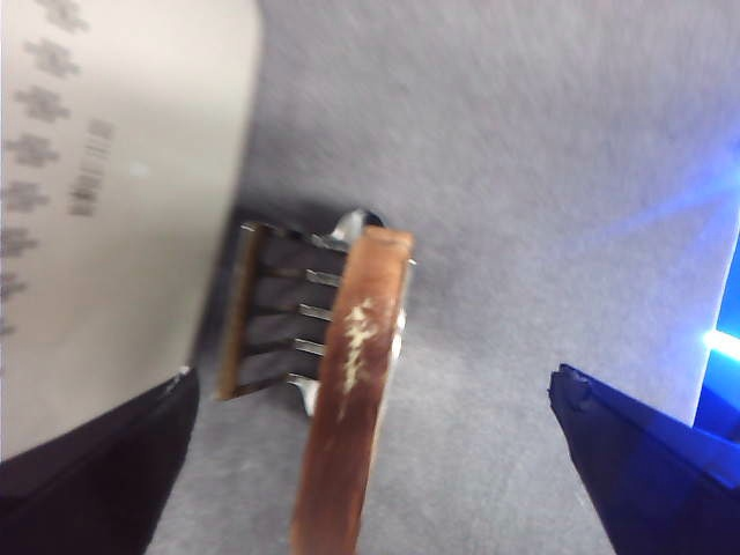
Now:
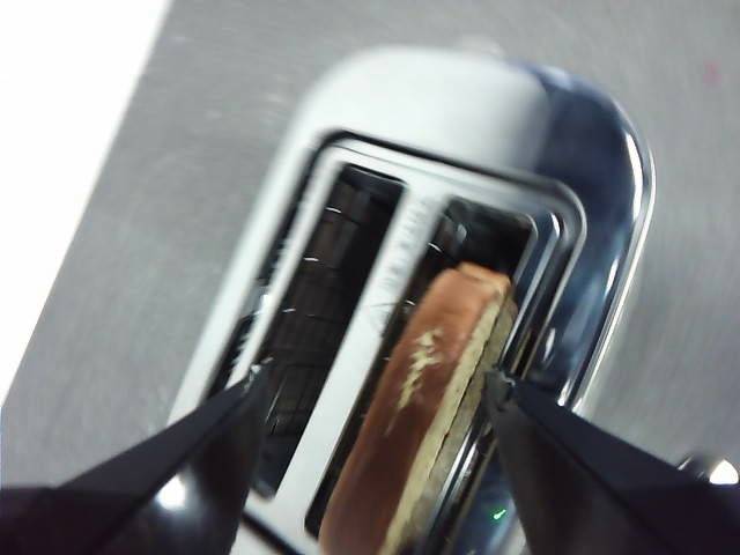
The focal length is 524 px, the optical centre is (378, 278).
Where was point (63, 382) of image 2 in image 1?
out of view
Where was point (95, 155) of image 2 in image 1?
out of view
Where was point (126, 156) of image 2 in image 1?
out of view
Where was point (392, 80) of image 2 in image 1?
out of view
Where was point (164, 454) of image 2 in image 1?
on the gripper
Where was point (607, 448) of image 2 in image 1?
on the gripper
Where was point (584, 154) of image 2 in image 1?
out of view
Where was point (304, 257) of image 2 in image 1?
out of view
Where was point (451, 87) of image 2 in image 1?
out of view
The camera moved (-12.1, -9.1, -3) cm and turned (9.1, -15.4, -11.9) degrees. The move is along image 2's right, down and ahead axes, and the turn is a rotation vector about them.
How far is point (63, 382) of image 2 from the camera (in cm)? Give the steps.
In image 1: out of view, so can't triangulate
Depth by eye ≈ 55.0 cm
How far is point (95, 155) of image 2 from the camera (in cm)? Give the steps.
In image 1: out of view, so can't triangulate
Depth by eye ≈ 56.8 cm
